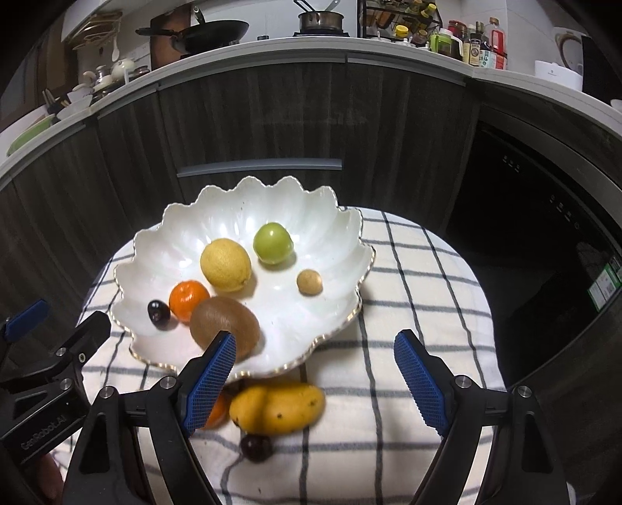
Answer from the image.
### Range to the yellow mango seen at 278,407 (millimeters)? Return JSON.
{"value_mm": 149}

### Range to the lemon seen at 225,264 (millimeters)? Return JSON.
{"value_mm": 233}

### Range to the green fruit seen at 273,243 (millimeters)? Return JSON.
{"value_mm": 266}

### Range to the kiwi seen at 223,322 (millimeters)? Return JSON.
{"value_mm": 184}

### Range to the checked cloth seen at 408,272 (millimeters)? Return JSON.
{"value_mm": 296}

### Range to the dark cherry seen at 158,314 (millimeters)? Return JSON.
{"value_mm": 205}

